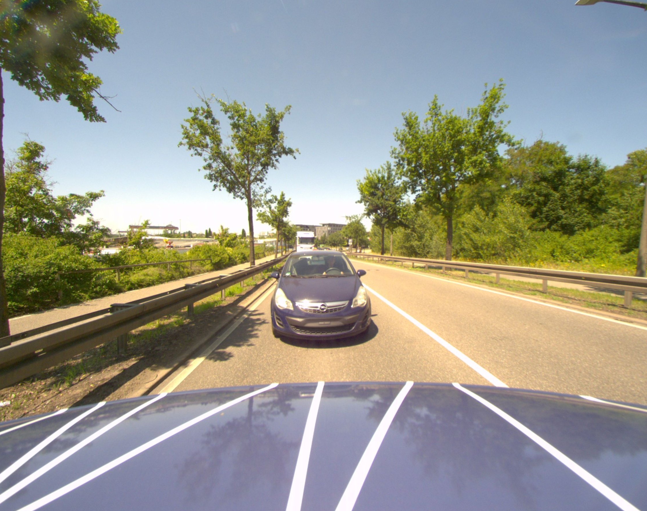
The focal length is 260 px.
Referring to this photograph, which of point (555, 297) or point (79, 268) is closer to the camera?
point (79, 268)

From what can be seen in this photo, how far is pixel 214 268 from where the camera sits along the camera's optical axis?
1658 centimetres

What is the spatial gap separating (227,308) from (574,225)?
30808mm

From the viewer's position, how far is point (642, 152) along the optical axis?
33.7m

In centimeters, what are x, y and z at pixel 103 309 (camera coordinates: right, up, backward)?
(-571, -139, -682)

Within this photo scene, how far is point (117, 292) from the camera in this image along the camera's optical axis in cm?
823

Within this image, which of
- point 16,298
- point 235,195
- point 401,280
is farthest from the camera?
point 235,195

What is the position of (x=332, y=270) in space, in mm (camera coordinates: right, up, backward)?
(212, -343, -5968)

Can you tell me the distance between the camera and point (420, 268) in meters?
18.7

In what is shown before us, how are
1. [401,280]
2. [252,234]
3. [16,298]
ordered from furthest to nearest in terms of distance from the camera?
[252,234], [401,280], [16,298]

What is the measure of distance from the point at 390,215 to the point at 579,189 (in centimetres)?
1675

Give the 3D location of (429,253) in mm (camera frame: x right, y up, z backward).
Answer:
(12232, 226, -30236)

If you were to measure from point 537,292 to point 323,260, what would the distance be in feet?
24.6

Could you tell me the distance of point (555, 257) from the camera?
62.3 ft

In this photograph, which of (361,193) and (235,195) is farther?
(361,193)

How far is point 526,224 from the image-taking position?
21.2m

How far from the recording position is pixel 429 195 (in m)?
13.9

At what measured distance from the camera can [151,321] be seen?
3.75 meters

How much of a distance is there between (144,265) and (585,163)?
35170 mm

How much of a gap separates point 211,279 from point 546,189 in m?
29.5

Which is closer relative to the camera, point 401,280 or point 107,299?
point 107,299

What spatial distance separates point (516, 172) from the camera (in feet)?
89.3

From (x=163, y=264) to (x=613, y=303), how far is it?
15441mm
